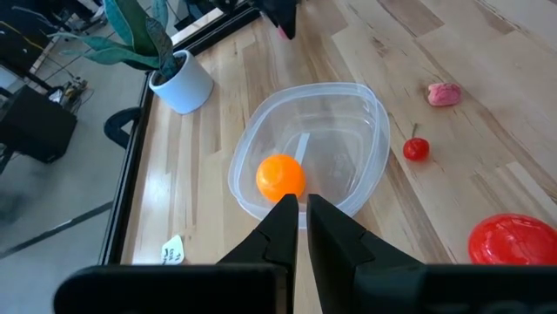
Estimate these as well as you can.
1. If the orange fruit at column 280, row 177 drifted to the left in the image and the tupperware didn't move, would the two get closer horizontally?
No.
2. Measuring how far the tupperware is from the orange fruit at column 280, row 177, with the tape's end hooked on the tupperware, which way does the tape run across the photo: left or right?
Left.
